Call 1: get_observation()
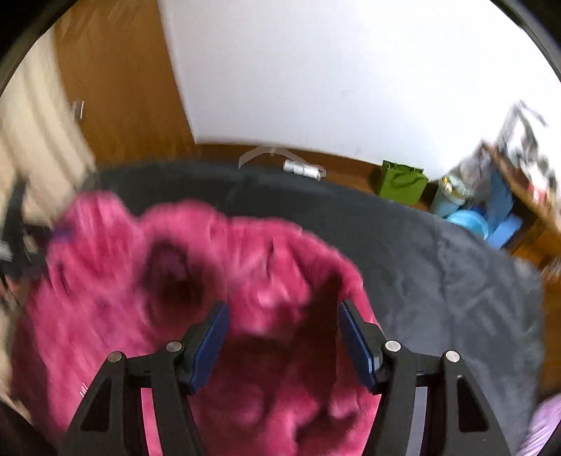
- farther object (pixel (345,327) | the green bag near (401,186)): The green bag near (401,186)
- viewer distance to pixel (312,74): 894 millimetres
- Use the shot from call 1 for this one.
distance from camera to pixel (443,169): 1017 millimetres
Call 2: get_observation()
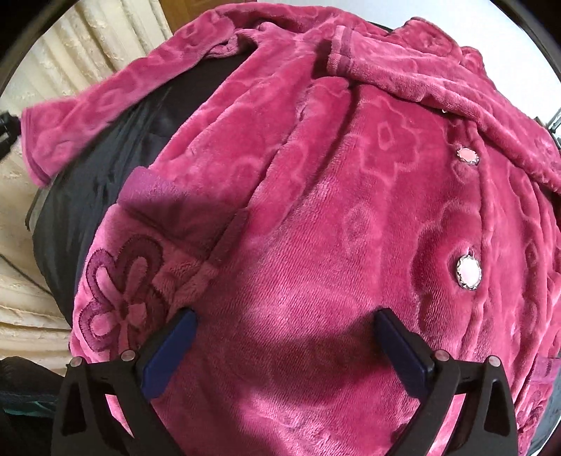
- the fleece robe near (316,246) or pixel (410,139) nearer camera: The fleece robe near (316,246)
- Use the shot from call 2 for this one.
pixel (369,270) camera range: 100 millimetres
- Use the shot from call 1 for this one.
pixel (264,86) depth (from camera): 1029 millimetres
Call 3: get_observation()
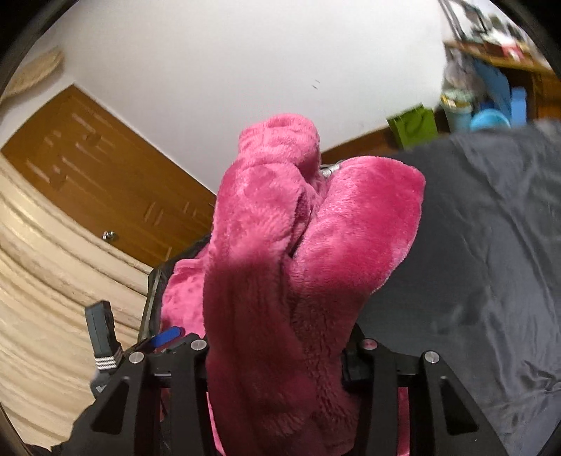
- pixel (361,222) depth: 81 millimetres
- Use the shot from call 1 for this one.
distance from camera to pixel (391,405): 42 millimetres
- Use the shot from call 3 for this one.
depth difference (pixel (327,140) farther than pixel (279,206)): 1224 millimetres
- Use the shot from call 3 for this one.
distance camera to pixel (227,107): 1130 millimetres
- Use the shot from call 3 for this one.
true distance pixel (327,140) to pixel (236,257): 1449 millimetres
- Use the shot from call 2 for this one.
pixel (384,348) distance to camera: 82 millimetres
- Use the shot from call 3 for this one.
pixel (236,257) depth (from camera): 78 millimetres
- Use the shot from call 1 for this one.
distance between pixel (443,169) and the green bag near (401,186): 368 millimetres
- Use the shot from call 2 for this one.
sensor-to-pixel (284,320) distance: 92 millimetres
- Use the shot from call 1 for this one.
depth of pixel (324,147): 1252 millimetres
